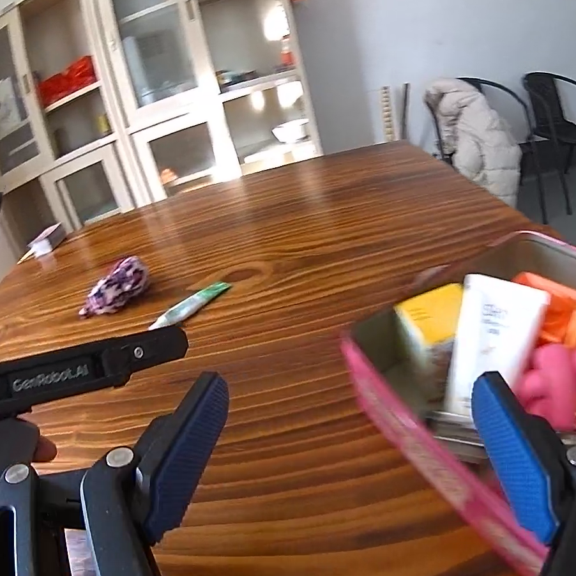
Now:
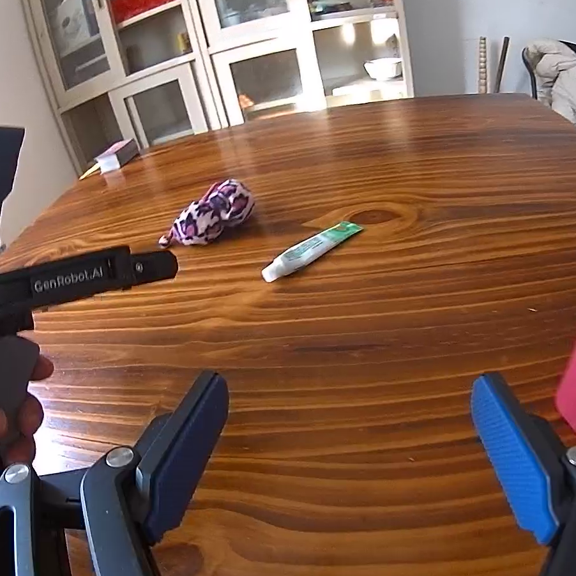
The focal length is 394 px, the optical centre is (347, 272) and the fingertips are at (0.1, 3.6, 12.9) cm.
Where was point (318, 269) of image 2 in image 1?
[193, 321]
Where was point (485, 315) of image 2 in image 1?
[311, 340]
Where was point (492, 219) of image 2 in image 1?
[334, 263]
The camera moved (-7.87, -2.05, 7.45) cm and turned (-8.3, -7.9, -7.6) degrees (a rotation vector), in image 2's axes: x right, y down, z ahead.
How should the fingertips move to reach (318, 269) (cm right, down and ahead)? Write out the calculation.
Match in image 1: (193, 321)
Lens distortion: too large to triangulate
Depth by eye ≈ 31.2 cm
Right of the camera = (x - centre x) × depth / focal length = (318 - 347) × 31.2 / 394 = -2.3 cm
Down from the camera = (y - centre y) × depth / focal length = (269 - 272) × 31.2 / 394 = -0.2 cm
Offset = (right, down, depth) - fingertips = (-2.3, -0.2, 31.2) - (0.1, 3.6, 12.9) = (-2.4, -3.8, 18.3) cm
Between the fingers? no
